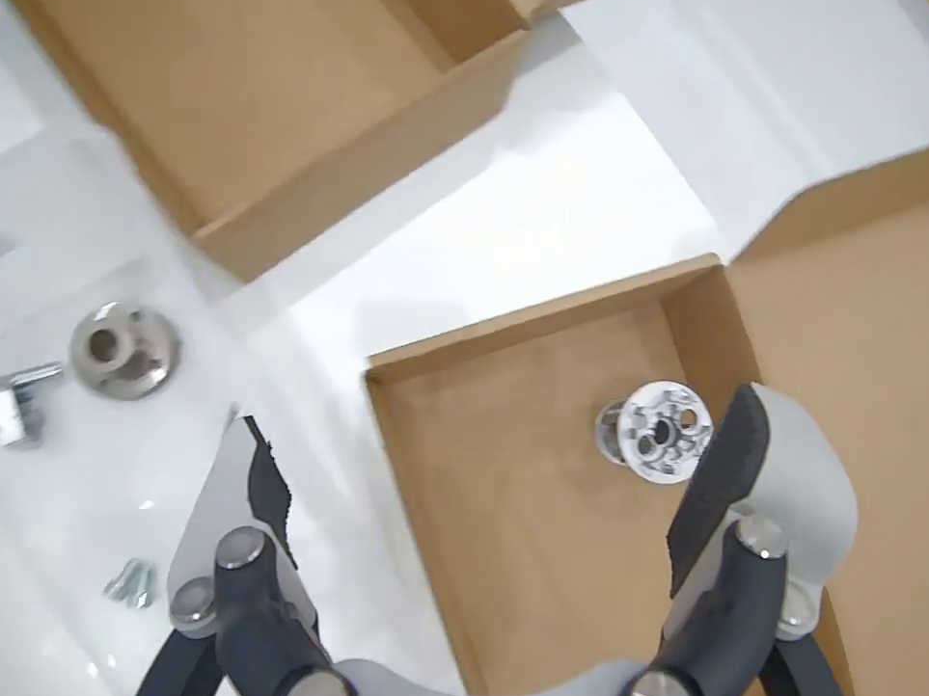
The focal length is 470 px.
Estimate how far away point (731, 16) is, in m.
0.976
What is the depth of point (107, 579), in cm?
25.5
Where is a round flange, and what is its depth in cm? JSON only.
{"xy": [119, 347], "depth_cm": 25.7}
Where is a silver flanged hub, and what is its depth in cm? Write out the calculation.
Position in the image: (654, 434)
Edges: (631, 470), (679, 382)
Span in pixels = sqrt((679 - 631)**2 + (470 - 382)**2) = 100 px
True span ~ 5.7 cm
Distance = focal length * true span / span in pixels = 470 * 5.7 / 100 = 26.8 cm
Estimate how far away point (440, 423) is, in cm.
29.9
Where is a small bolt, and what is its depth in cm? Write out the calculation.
Position in the image: (129, 586)
Edges: (122, 603), (155, 566)
Span in pixels = sqrt((155 - 122)**2 + (603 - 566)**2) = 50 px
True span ~ 2.7 cm
Distance = focal length * true span / span in pixels = 470 * 2.7 / 50 = 25.4 cm
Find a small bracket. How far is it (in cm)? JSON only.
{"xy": [16, 403], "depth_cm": 24.3}
